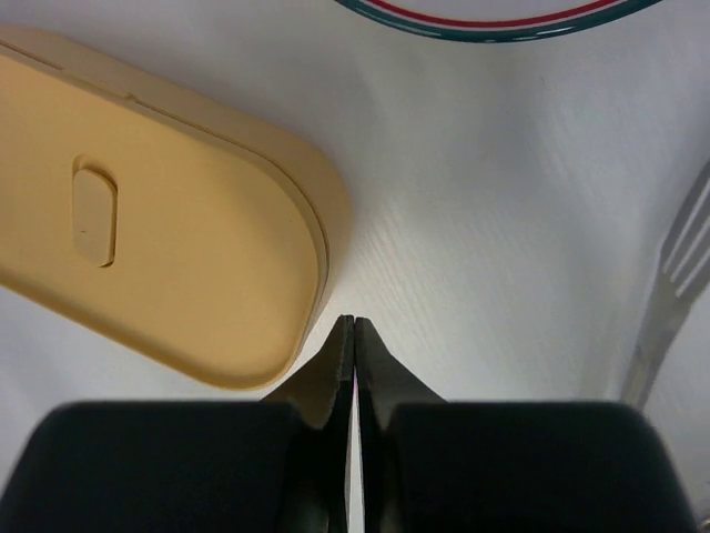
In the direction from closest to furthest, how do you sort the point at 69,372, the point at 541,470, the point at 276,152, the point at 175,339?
the point at 541,470 → the point at 276,152 → the point at 175,339 → the point at 69,372

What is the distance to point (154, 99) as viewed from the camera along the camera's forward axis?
15.8 cm

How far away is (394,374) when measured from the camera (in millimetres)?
95

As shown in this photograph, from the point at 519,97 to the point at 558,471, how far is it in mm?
152

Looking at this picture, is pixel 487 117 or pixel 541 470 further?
pixel 487 117

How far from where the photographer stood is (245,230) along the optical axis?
14.8 centimetres

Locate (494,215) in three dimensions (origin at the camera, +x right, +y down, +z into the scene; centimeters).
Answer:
(5.4, -2.2, 17.5)

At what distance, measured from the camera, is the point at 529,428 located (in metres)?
0.033

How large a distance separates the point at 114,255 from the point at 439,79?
14.4 centimetres

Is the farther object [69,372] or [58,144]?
[69,372]

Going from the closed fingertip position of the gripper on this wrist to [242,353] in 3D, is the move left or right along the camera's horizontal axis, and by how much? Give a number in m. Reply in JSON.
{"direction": "left", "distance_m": 0.045}

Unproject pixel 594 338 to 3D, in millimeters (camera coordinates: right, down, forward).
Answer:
(101, 29, 186)

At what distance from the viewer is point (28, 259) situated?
0.187m

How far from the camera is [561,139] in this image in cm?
15.7

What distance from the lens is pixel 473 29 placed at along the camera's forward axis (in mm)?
132

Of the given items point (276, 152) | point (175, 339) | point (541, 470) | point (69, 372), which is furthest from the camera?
point (69, 372)

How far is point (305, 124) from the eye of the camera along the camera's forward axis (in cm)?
17.9

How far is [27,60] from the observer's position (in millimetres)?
148

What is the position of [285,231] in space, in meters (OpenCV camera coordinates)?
(-0.024, -0.013, 0.144)

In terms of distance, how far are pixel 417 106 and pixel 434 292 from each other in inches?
3.15

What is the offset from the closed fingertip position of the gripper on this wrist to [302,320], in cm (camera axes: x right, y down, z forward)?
(-1.9, -0.2, 0.8)

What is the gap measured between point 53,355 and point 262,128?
0.772ft

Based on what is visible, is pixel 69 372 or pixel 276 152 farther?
pixel 69 372

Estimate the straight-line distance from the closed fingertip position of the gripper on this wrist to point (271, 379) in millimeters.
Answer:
48

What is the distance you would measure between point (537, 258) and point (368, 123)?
0.088 meters

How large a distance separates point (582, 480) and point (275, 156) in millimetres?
139

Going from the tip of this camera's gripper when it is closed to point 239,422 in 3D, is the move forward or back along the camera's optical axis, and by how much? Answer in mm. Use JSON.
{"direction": "back", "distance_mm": 116}
